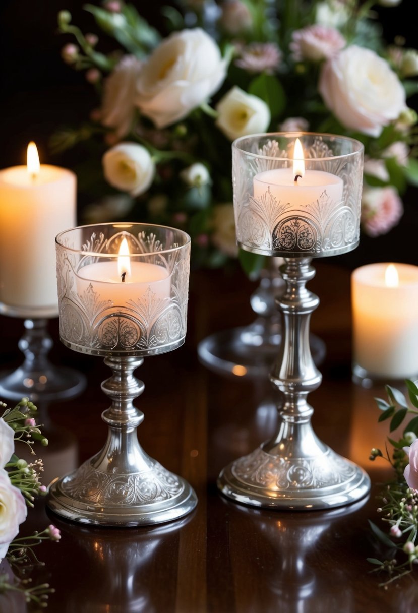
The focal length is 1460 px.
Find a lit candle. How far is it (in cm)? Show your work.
Pixel: (124, 280)
Edges: (78, 277), (169, 281)
Span in the image = √((169 − 78)² + (281 − 277)²) = 91 px
Physical span ≈ 5.3 cm
Distance from the camera = focal length × physical span / span in the image = 1460 × 5.3 / 91 = 85.0 cm
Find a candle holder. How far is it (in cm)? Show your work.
Pixel: (294, 368)
Edges: (294, 506), (300, 132)
Span in the image = √((300 − 294)² + (506 − 132)²) = 374 px
Physical span ≈ 23.1 cm
Distance from the camera = focal length × physical span / span in the image = 1460 × 23.1 / 374 = 90.2 cm
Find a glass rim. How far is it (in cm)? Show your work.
Pixel: (121, 227)
Edges: (55, 238), (190, 238)
Span in the image = 190 − 55 = 135 px
Physical span ≈ 8.1 cm
Distance from the camera = focal length × physical span / span in the image = 1460 × 8.1 / 135 = 87.6 cm
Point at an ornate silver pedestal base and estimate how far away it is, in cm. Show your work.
Pixel: (295, 436)
Edges: (293, 508), (296, 258)
Span in the image = √((296 − 293)² + (508 − 258)²) = 250 px
Physical span ≈ 15.7 cm
Distance from the camera = focal length × physical span / span in the image = 1460 × 15.7 / 250 = 91.7 cm
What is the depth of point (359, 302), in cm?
110.5
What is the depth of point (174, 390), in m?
1.069
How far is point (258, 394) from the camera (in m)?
1.066
